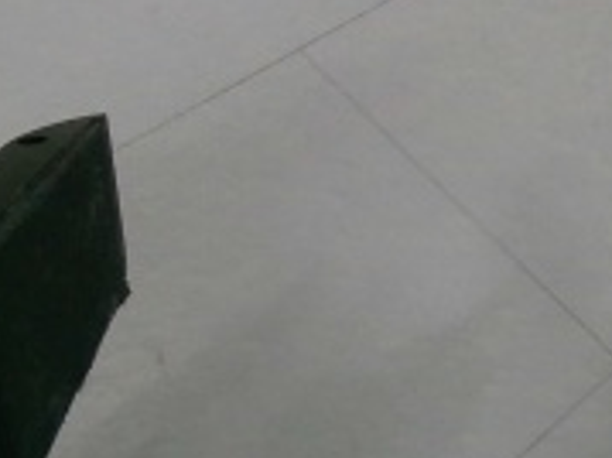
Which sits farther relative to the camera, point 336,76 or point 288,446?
point 336,76

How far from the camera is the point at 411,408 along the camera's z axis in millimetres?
121

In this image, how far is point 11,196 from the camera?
0.261 feet

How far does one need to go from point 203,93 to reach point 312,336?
59mm

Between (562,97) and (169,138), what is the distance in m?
0.082

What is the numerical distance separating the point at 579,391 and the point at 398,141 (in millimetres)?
59

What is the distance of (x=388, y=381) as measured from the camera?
12.4cm

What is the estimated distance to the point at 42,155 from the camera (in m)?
0.087

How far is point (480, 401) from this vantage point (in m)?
0.121

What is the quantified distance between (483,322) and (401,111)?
0.161 ft

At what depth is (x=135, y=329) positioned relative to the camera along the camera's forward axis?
12.9 centimetres

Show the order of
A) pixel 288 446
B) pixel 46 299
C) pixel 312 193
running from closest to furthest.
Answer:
pixel 46 299
pixel 288 446
pixel 312 193

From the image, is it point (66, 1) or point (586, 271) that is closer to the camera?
point (586, 271)

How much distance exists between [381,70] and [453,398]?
73mm

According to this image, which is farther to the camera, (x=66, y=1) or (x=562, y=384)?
(x=66, y=1)

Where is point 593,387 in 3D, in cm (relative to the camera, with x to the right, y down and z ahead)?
(4.8, 2.7, 12.2)

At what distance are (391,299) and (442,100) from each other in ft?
0.156

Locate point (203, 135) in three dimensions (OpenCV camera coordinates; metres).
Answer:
(-0.020, -0.019, 0.151)

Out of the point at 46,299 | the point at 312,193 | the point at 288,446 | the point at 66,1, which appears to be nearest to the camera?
the point at 46,299

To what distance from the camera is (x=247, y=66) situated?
16.1cm

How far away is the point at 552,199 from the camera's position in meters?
0.141

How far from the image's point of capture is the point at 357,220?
0.459ft

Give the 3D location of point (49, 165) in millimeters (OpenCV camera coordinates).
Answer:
(-29, -7, 85)
